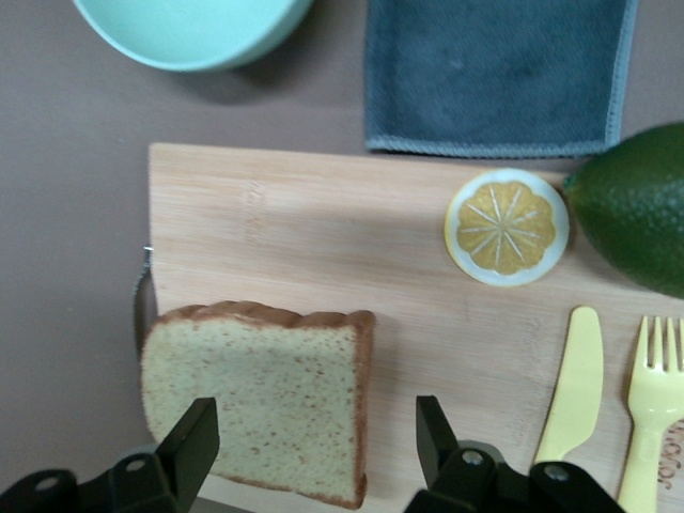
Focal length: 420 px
Along the tool's pointing axis, how far past the tip is the yellow knife?
[A] 1.4 cm [B] 3.1 cm [C] 4.6 cm [D] 2.1 cm
[C]

how much to nudge the hand left or right for the fork
[A] 16.0 cm to the right [B] 16.0 cm to the left
[A]

Given the gripper's current pointing direction, how far ahead of the fingertips is the fork, in centimeters?
3.2 cm.

Determine whether the gripper is lined up with the plain brown-crusted slice to a tolerance of 2.8 cm.
[A] No [B] Yes
[A]

